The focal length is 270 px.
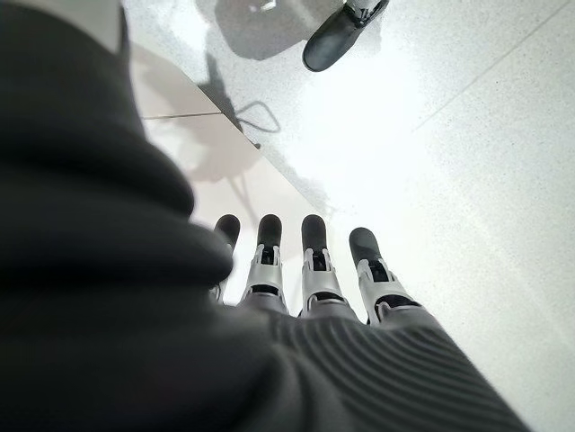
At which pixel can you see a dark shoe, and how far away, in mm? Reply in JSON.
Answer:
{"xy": [337, 31], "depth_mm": 470}

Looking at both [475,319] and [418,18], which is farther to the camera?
[475,319]

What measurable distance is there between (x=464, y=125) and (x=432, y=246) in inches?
11.18

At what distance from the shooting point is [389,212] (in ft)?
2.124

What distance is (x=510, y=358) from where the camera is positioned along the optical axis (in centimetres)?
73.8

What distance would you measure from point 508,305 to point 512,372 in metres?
0.240

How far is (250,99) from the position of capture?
23.32 inches

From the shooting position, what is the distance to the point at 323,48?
48.5 cm

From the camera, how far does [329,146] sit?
607mm

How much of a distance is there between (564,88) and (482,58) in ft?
0.598

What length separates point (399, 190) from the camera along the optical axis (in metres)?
0.626

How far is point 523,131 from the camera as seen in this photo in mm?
552

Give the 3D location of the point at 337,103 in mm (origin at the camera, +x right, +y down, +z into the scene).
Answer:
(156, -248, 574)

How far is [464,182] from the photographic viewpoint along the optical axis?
605 millimetres

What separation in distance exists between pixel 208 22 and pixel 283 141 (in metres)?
0.282

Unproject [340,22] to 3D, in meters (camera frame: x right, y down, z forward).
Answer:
(0.134, -0.344, 0.466)

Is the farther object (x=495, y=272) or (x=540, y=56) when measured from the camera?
(x=495, y=272)
